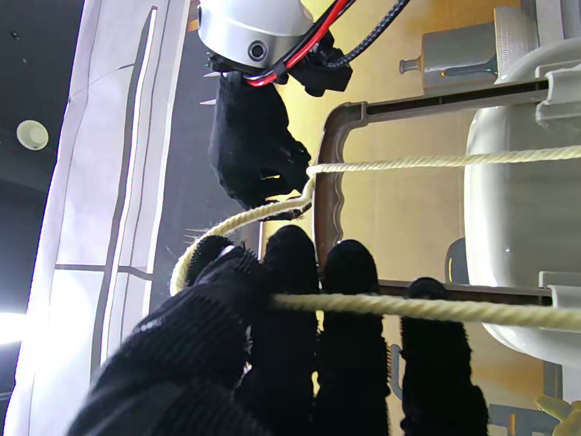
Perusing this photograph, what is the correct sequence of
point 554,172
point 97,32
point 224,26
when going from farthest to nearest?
point 97,32 → point 224,26 → point 554,172

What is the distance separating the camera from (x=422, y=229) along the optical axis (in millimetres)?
420

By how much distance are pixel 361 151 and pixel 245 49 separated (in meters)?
0.265

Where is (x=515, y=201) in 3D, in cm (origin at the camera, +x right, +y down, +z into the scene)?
(11.6, -0.8, 17.7)

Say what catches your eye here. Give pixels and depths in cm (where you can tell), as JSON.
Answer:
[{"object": "cord", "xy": [443, 309]}, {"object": "suitcase", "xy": [565, 229], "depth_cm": 16.6}]

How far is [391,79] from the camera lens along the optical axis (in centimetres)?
48.5

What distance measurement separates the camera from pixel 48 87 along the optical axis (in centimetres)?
175.8

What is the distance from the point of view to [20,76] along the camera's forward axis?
1.657 m

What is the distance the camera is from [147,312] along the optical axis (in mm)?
517

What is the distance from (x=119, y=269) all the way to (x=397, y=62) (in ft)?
1.794

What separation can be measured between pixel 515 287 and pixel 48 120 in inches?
86.45

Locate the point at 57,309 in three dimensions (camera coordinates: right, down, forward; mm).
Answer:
(-430, 169, 580)

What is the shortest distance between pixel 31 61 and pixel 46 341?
178.9 centimetres

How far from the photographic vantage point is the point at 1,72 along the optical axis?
62.41 inches

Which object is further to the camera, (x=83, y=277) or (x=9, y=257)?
(x=9, y=257)

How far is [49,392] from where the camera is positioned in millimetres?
542

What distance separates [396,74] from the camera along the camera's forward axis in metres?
0.484

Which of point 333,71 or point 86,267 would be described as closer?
point 333,71
